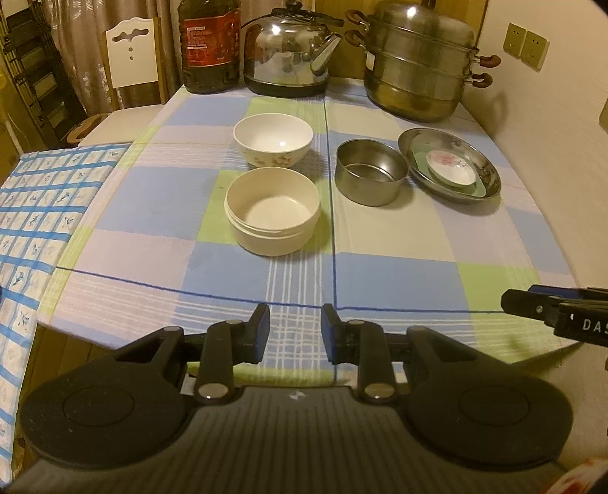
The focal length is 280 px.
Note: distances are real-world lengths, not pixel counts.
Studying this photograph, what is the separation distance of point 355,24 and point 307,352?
77.3 centimetres

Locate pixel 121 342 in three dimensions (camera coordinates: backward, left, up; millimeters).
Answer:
(-257, 196, -114)

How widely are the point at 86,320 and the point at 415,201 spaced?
49.7 cm

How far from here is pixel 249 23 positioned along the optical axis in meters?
0.554

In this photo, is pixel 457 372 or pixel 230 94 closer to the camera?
pixel 457 372

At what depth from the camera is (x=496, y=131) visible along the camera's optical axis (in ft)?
1.947

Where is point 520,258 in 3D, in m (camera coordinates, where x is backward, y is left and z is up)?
(-0.357, -0.366, -0.030)

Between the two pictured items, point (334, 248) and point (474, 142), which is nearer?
point (334, 248)

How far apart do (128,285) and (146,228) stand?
0.297 ft

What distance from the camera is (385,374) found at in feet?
0.220

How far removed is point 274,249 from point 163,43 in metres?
1.509

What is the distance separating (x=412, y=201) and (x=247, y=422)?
1.408ft

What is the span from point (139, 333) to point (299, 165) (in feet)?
1.153

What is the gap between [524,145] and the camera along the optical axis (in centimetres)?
48.4

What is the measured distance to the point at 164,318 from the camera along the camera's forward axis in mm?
283

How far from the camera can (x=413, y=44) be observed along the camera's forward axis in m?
0.460

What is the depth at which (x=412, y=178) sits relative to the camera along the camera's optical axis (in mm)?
458

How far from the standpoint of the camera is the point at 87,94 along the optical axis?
1509 mm

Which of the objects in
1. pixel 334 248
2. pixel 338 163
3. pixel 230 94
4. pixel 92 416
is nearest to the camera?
pixel 92 416

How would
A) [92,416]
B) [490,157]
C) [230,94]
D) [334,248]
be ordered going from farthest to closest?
[230,94] > [490,157] > [334,248] > [92,416]

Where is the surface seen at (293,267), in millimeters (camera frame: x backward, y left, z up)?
(-336, 5, -32)

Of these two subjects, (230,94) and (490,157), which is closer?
(490,157)

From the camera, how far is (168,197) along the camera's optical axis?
39.6 cm
